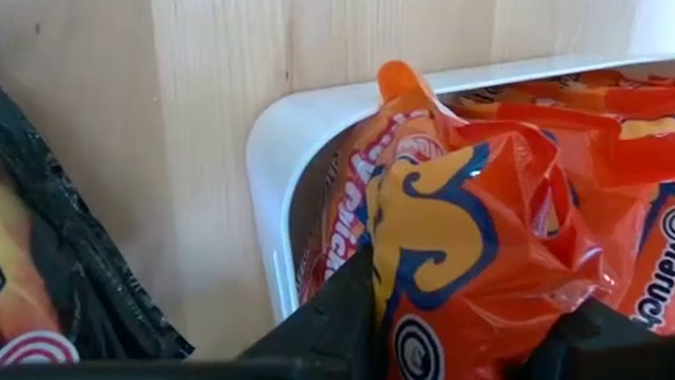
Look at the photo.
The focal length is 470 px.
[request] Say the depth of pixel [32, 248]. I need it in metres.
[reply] 0.140 metres.
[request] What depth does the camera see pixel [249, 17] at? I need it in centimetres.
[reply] 16.0 centimetres.
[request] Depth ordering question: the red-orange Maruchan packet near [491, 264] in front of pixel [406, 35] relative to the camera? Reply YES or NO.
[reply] YES.
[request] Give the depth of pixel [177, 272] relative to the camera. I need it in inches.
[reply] 7.0 inches.
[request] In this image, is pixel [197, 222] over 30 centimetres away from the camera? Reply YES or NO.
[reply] NO.
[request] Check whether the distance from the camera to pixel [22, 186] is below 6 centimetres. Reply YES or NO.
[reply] NO.
